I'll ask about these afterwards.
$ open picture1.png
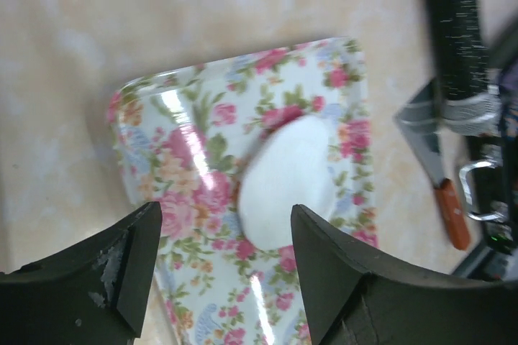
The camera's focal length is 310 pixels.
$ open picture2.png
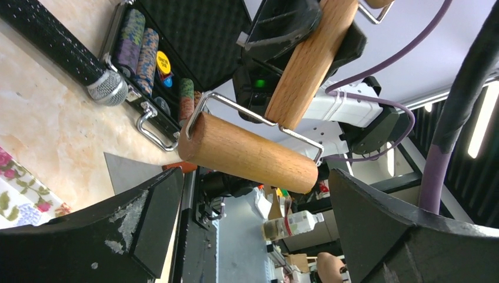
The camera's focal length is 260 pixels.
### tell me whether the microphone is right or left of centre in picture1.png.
right

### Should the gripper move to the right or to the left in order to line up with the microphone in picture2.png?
left

